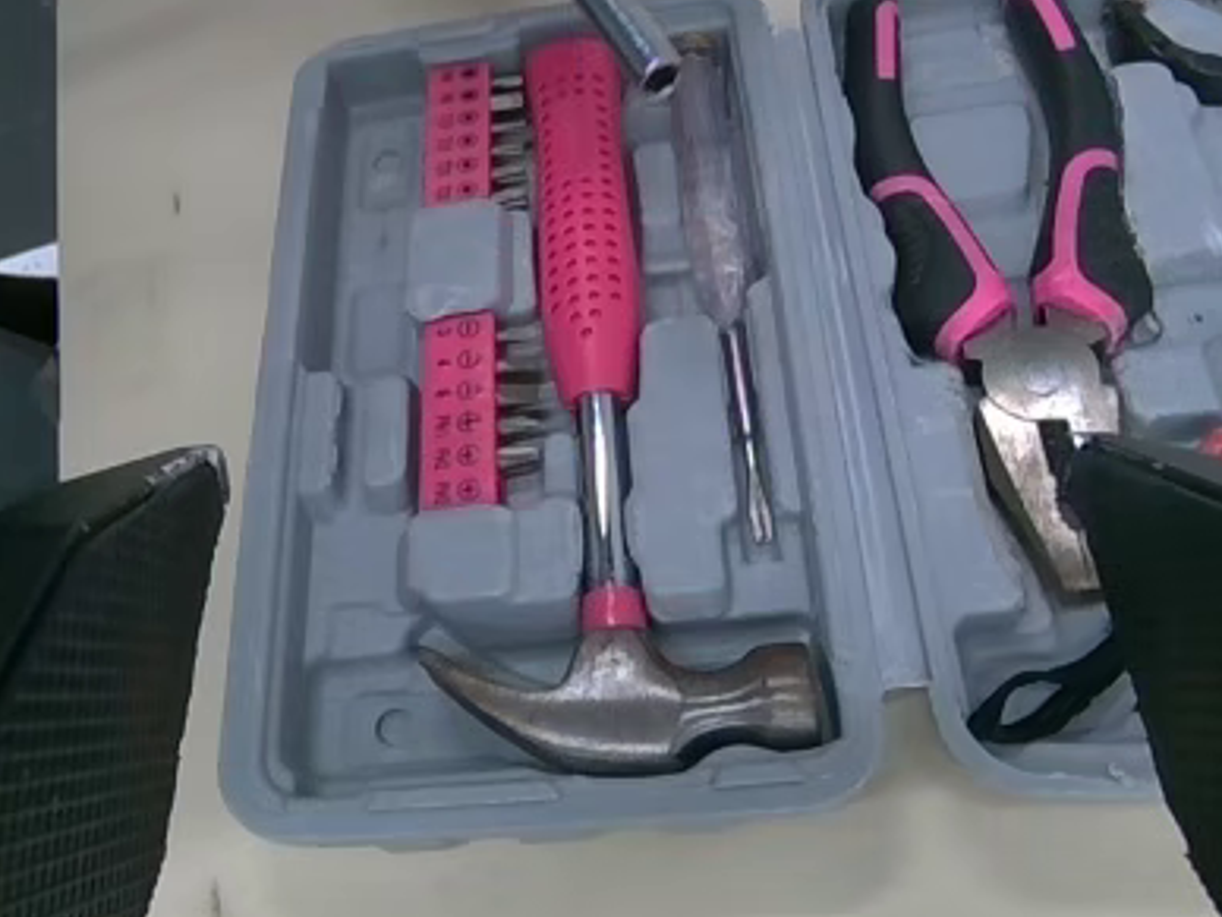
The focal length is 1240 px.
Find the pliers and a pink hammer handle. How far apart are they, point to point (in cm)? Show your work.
Pliers: at (1040, 373), depth ≈ 24.4 cm
Pink hammer handle: at (571, 74), depth ≈ 31.1 cm
Offset in the image plane ≈ 11.8 cm
Depth offset = 31.1 − 24.4 = 6.7 cm
Straight-line distance = √(offset in the image plane² + depth offset²) = √(11.8² + 6.7²) = 13.6 cm
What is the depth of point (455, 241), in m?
0.288
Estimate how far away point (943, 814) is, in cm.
22.5
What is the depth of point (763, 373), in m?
0.262
